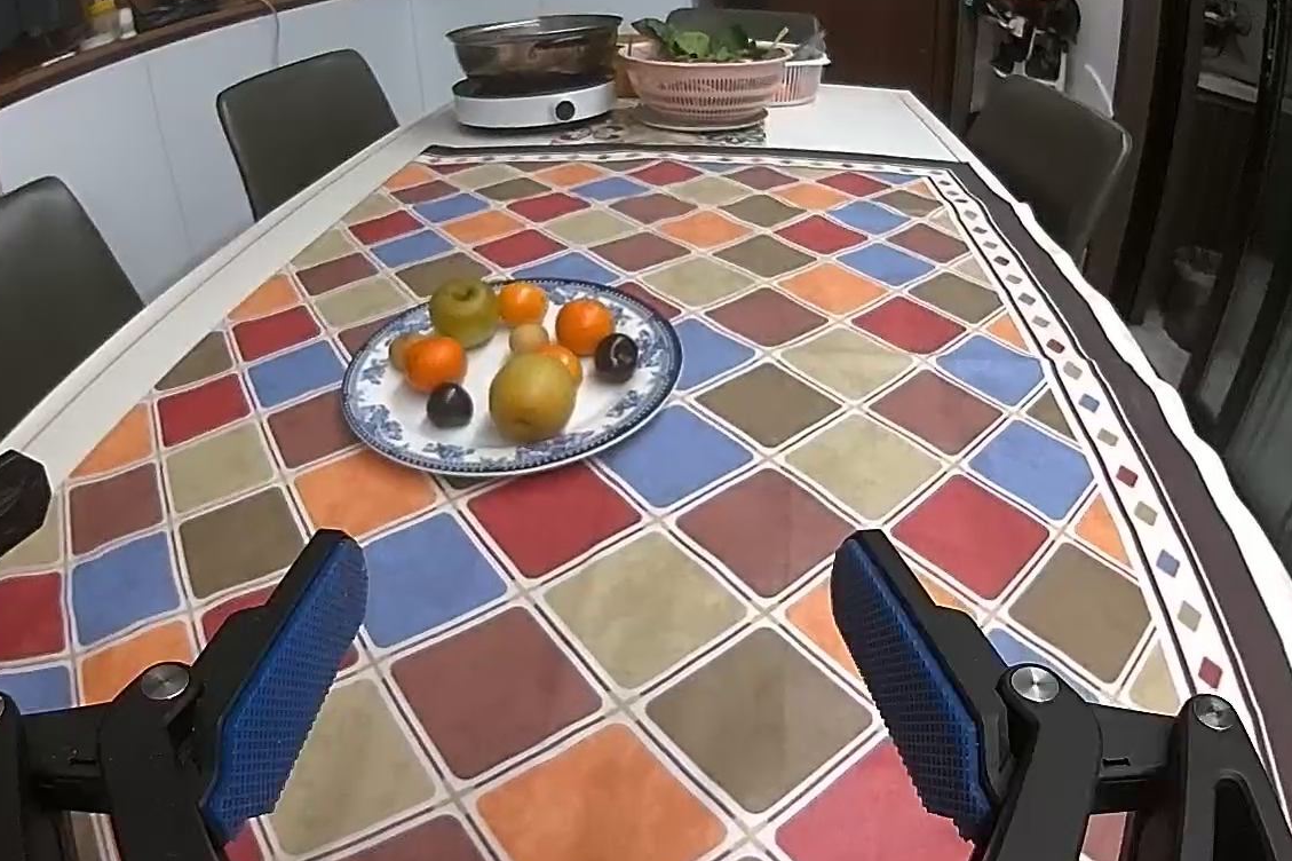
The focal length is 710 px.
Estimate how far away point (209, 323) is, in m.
0.543
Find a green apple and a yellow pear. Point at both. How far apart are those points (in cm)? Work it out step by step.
Green apple: pixel (464, 309), depth ≈ 45.8 cm
Yellow pear: pixel (532, 399), depth ≈ 37.4 cm
Gap in the image plane ≈ 7.4 cm
Depth gap = 45.8 − 37.4 = 8.4 cm
Distance = √(gap in the image plane² + depth gap²) = √(7.4² + 8.4²) = 11.2 cm
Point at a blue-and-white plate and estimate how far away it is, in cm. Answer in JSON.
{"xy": [647, 395], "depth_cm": 40.5}
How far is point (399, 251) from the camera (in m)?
0.638
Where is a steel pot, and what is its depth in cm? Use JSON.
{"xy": [534, 63], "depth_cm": 91.1}
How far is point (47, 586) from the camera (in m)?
0.291
